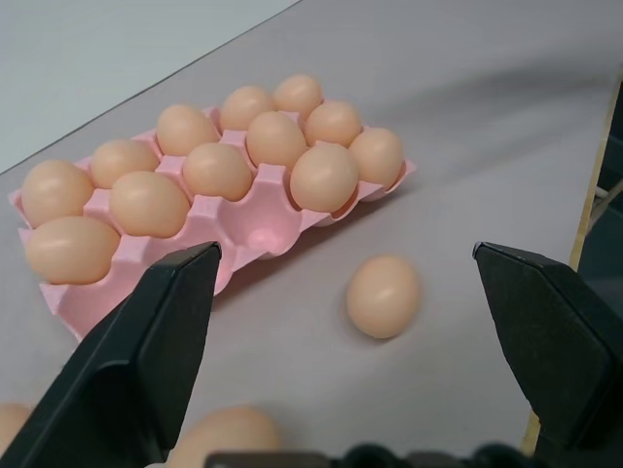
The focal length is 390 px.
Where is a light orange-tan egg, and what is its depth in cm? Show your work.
Position in the image: (70, 251)
Endpoints: (72, 216), (72, 284)
Size in pixels = 284 − 216 = 68 px
Physical size ≈ 3.6 cm
Distance from the camera = focal length × physical size ÷ size in pixels = 390 × 3.6 ÷ 68 = 20.6 cm
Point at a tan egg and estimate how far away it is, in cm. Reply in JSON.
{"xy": [56, 189], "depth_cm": 22.0}
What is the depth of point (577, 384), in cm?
6.6
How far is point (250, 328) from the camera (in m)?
0.212
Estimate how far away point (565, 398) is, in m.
0.068
